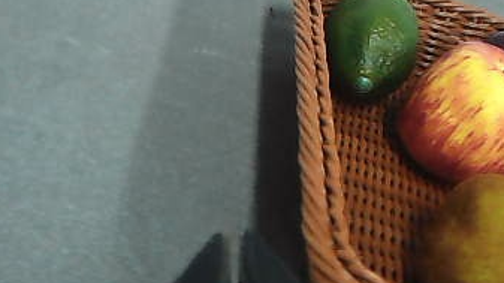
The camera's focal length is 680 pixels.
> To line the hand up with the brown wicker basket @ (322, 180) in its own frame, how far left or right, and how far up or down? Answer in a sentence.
Go 30 mm right and 46 mm down.
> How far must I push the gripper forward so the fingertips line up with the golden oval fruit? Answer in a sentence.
I'd say 118 mm.
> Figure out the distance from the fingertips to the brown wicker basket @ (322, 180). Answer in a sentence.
I estimate 126 mm.
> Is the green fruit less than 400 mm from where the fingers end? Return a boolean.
True
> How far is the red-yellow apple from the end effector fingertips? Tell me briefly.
Around 238 mm, I'd say.
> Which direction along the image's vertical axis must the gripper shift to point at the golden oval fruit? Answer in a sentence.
Nudge it down.
